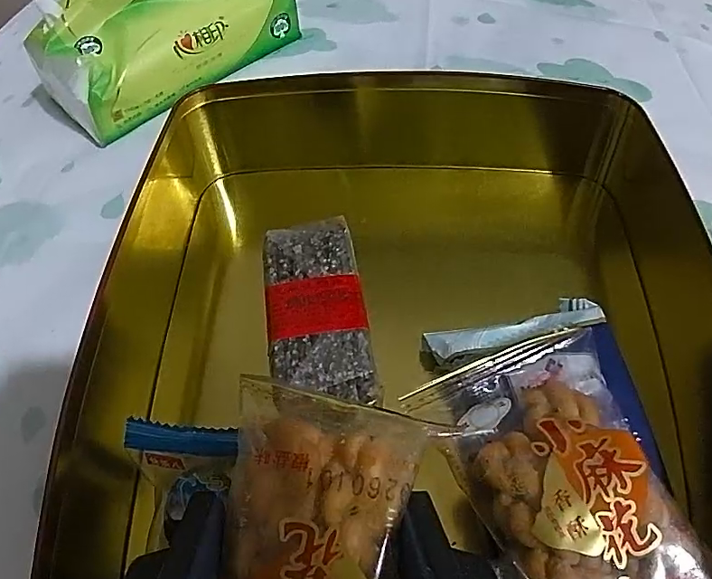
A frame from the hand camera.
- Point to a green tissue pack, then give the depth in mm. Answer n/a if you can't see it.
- (167, 30), 249 millimeters
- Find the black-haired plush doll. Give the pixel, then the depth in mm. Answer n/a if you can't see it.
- n/a
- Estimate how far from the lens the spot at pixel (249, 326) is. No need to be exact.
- 192 millimeters
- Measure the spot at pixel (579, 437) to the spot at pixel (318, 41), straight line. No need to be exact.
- 271 millimeters
